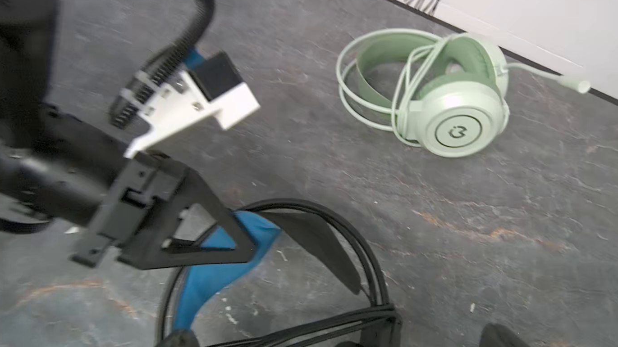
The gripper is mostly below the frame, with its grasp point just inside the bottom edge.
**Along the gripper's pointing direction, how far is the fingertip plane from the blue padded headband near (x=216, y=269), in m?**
Approximately 0.118 m.

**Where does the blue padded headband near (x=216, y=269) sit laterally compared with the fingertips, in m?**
Should be 0.094 m to the left.

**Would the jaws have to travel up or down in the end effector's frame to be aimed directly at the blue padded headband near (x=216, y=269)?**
Go down.

